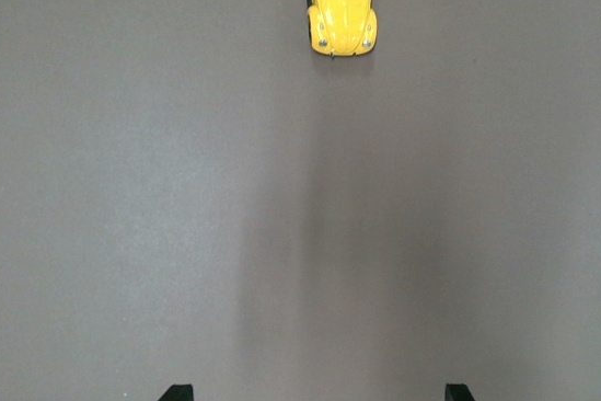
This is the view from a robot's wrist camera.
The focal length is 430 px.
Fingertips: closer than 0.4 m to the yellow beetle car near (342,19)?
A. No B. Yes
B
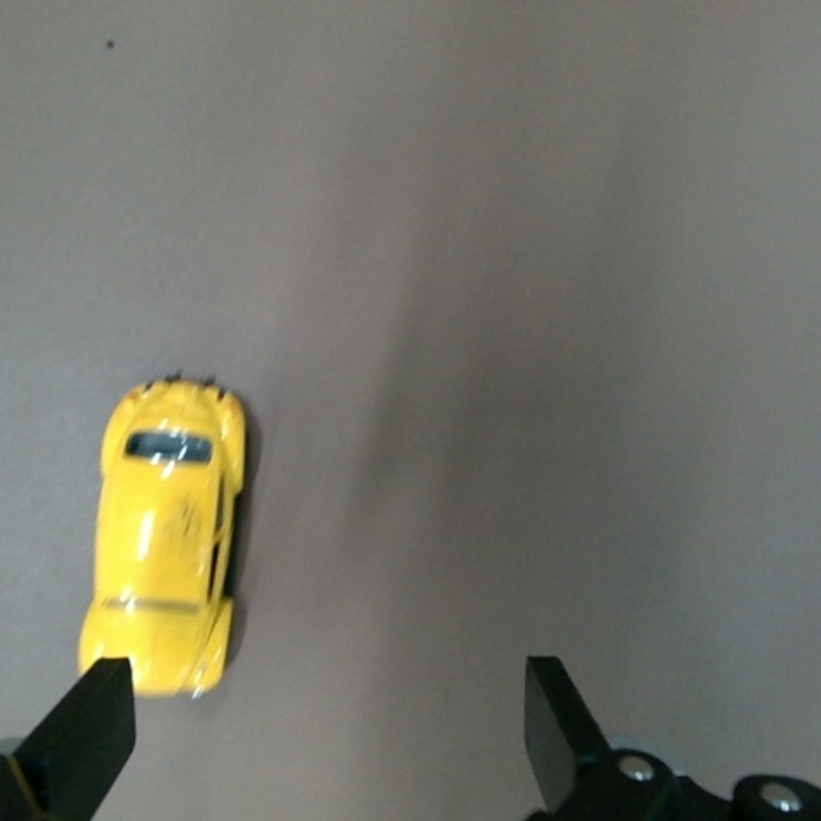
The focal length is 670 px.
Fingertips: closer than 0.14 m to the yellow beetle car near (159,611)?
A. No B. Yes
B
